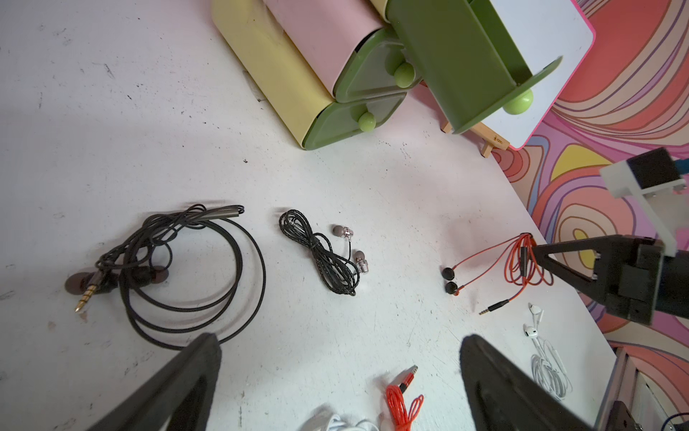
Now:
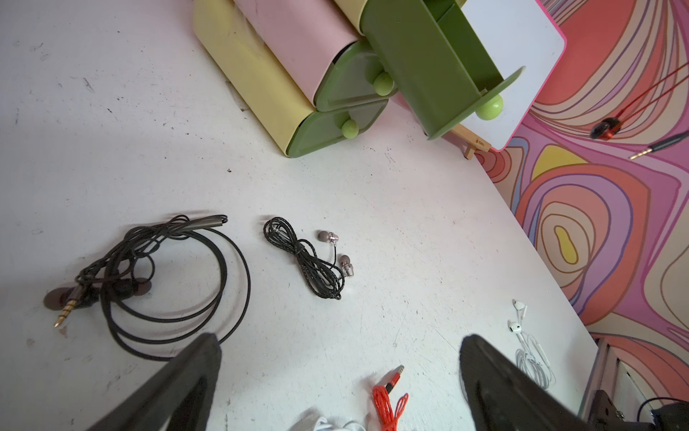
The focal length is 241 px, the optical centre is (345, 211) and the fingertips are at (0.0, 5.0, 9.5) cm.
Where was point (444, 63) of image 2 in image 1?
[476, 51]
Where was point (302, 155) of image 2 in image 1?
[318, 147]
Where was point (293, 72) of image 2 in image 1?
[312, 61]
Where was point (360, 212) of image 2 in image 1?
[375, 207]
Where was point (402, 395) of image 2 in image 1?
[416, 396]
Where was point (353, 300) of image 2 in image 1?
[367, 297]
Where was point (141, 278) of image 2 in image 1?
[159, 266]
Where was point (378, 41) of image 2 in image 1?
[405, 28]
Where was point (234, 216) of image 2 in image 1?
[250, 207]
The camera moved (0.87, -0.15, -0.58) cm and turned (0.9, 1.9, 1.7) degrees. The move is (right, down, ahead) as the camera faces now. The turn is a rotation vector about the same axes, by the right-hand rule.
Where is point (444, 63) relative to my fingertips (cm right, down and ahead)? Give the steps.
In image 1: (476, 51)
Lens distortion: small
Corrected for the turn = (476, 51) rotated by (-0.9, -1.9, -1.7) degrees = (460, 55)
Disparity in x = 460 - 444 = 16 px
Pixels from centre = 460 - 345 = 115 px
Depth = (focal length * move right - pixels from centre * move ahead) / disparity = (241 * 0.87 - 115 * (-0.58)) / 16 = (209.67 - (-66.7)) / 16 = 276.37 / 16 = 17.3 cm
Right of the camera: about 7.0 cm
Down from the camera: about -10.0 cm
From the fingertips = (right, down, depth) - fingertips = (7.0, -10.0, 17.3) - (0.0, 5.0, 9.5) = (7.0, -15.0, 7.8) cm
Would the fingertips close on that exact spot? no
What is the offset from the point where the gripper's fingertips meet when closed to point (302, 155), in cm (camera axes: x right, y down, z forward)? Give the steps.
In image 1: (318, 147)
Lens distortion: small
Corrected for the turn = (318, 147) rotated by (-0.9, -1.9, -1.7) degrees = (308, 152)
Disparity in x = 308 - 302 = 6 px, too small to triangulate
Depth by eye: about 30.7 cm
Right of the camera: about -5.5 cm
Down from the camera: about -6.7 cm
From the fingertips = (right, down, depth) - fingertips = (-5.5, -6.7, 30.7) - (0.0, 5.0, 9.5) = (-5.5, -11.7, 21.2) cm
Would the fingertips close on that exact spot? no
